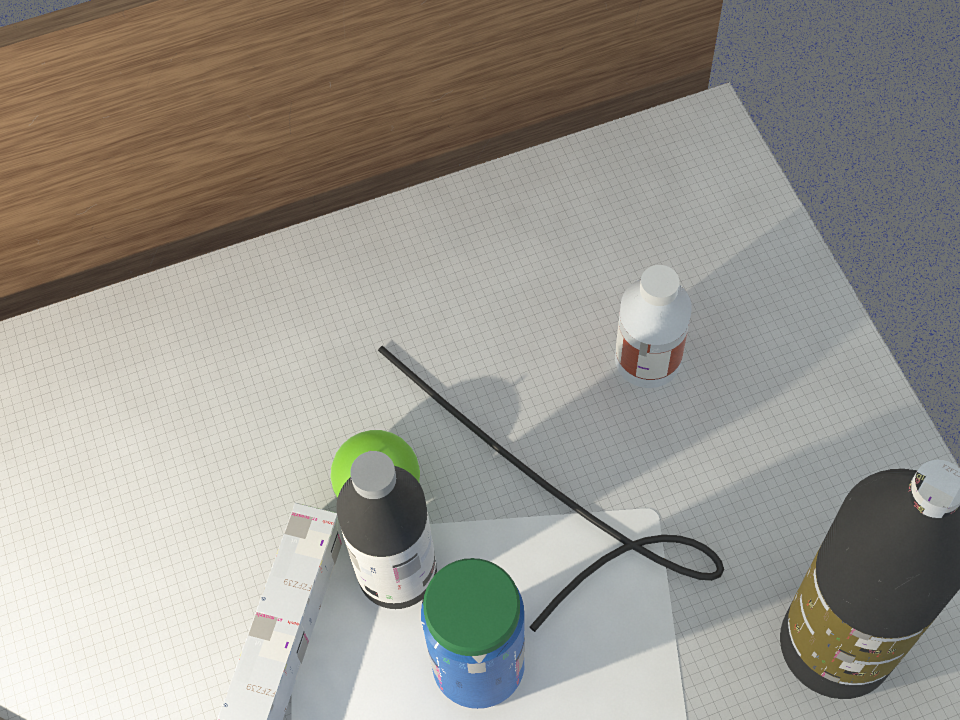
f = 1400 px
Find the distance between the jar seen at x=474, y=632 and the camera. Measure in centimetres. A rough figure will do. Answer: 94 cm
distance from camera to the point at x=468, y=165 in centimetres? A rough figure will do. Answer: 139 cm
Estimate, in the real 3D scene, the distance from the jar seen at x=474, y=632 to the bottle seen at x=652, y=328. Measure in centimetres. A rough figure will do. Answer: 30 cm
Say the depth of the bottle seen at x=652, y=328. Measure in centimetres. A rough figure will do. Answer: 111 cm
Tell me the distance from the camera to the point at x=490, y=443. Measure in centimetres. A rough figure will do. Answer: 116 cm
